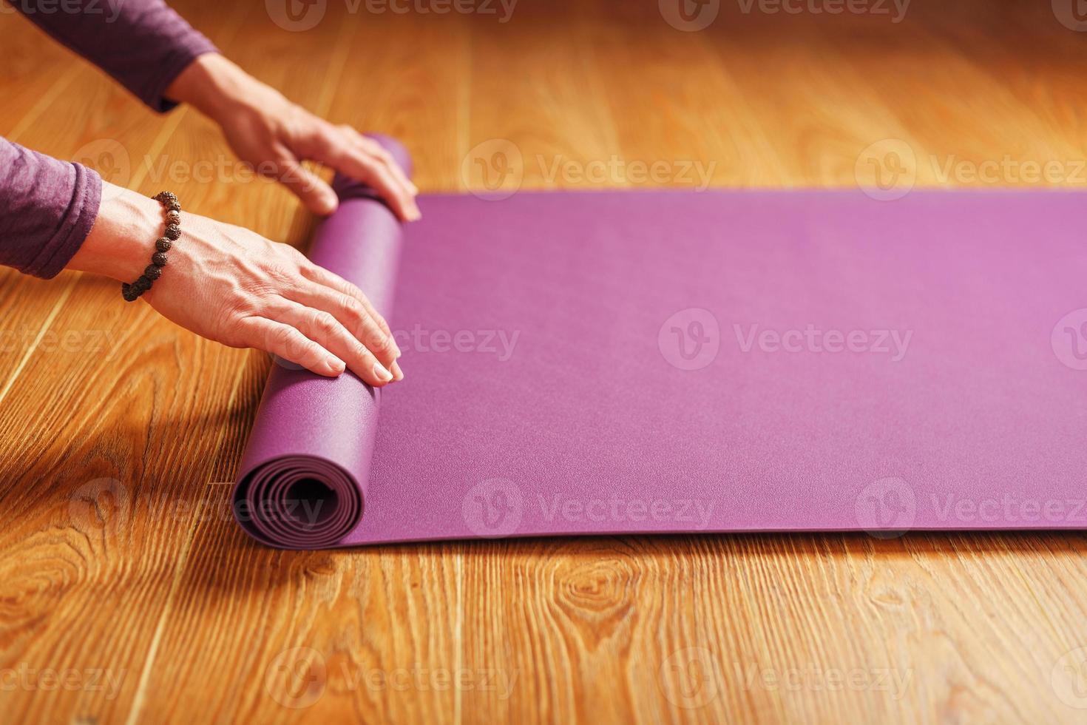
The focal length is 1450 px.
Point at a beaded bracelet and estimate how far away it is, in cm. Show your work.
Location: (159, 248)
Opposite edges: (136, 299), (176, 197)
Size in pixels = sqrt((176 - 136)**2 + (299 - 197)**2) = 110 px
True size ~ 6.8 cm
Depth = focal length * true size / size in pixels = 1450 * 6.8 / 110 = 89.6 cm
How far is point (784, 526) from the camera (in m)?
0.886
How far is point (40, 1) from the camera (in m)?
1.078
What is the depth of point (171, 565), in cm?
86.4
